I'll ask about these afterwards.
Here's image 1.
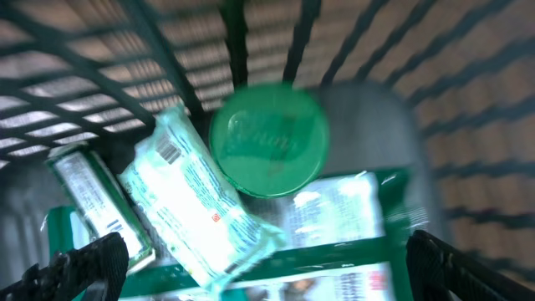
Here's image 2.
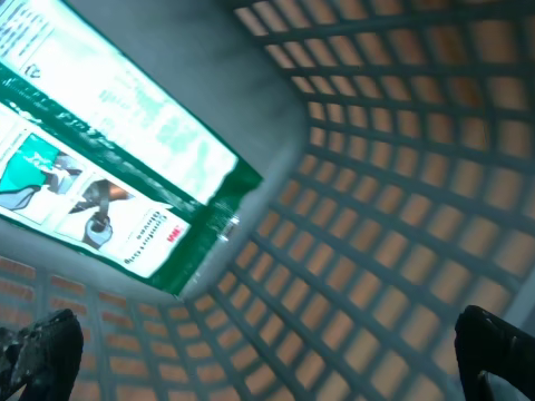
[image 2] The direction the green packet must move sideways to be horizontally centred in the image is right.
